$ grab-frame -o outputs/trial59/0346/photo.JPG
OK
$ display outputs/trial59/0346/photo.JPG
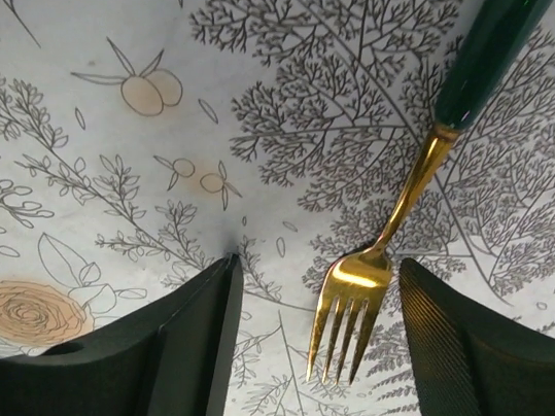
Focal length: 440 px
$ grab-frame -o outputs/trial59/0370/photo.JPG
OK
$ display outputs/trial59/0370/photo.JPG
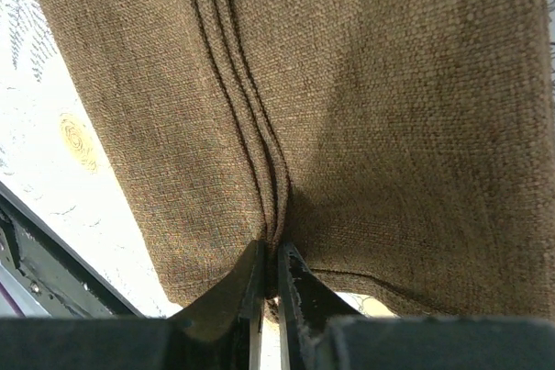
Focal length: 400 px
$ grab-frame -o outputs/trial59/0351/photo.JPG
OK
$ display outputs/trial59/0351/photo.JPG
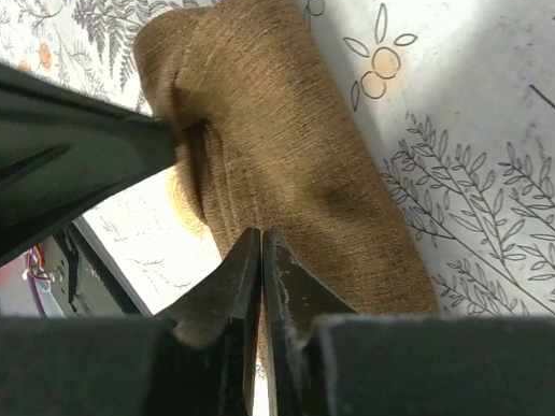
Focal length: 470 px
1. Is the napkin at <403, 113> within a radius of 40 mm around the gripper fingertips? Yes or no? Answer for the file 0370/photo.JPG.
No
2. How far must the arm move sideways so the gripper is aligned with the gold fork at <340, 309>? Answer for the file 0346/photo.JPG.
Right: 8 mm
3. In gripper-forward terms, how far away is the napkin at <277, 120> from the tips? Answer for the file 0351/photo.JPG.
25 mm
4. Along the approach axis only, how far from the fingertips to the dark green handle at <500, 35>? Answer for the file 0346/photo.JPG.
13 mm
